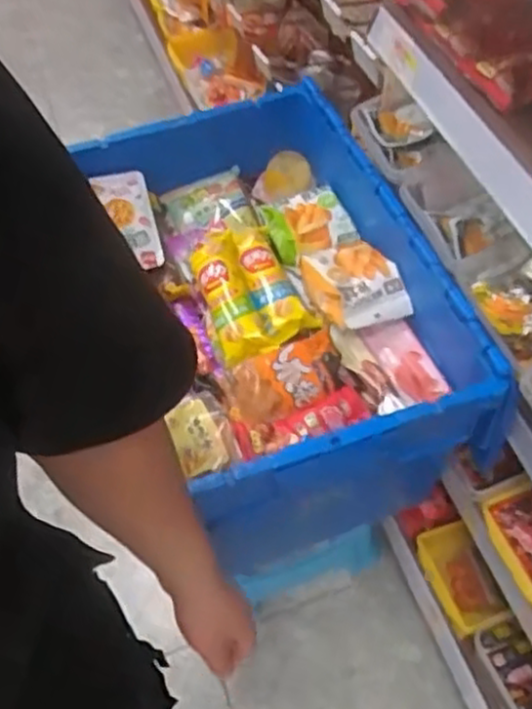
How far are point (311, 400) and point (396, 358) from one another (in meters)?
0.132

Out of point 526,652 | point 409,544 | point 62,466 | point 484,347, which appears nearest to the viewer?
point 62,466

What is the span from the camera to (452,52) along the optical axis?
2.583ft

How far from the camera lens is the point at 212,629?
0.651 meters

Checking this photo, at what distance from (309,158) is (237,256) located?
194mm

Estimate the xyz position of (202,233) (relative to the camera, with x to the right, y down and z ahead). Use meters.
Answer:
(-0.091, -0.174, 1.072)

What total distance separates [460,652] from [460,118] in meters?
0.818

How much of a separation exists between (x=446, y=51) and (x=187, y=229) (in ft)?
1.463

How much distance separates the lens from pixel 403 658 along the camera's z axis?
1.315m

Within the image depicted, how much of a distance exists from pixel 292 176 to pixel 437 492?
0.556 meters

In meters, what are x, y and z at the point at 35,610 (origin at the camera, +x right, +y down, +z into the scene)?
(-0.134, 0.149, 0.428)

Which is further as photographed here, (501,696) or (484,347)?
(501,696)

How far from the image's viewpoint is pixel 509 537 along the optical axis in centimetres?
94.5

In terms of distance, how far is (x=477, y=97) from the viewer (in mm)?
766

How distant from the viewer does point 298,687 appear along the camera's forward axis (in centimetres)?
129.2

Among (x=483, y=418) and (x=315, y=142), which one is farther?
(x=315, y=142)

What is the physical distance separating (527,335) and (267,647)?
0.803 meters

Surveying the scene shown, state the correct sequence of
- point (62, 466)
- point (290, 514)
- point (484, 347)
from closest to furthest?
point (62, 466)
point (484, 347)
point (290, 514)

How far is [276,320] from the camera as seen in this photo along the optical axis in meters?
0.954

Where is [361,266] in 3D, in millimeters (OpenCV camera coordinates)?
(121, -111, 934)

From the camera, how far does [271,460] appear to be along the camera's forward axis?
29.05 inches

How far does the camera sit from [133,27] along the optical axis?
229.2 cm
